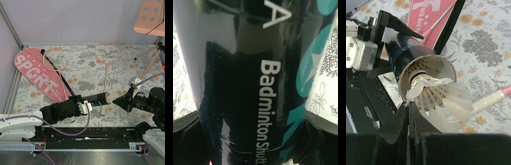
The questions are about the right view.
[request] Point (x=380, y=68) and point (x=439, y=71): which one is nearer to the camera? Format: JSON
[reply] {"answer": "point (x=439, y=71)"}
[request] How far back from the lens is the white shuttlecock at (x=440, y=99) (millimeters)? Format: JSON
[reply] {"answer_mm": 172}
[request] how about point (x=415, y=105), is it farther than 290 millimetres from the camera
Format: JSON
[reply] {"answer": false}
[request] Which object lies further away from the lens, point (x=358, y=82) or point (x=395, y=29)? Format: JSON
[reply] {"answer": "point (x=358, y=82)"}
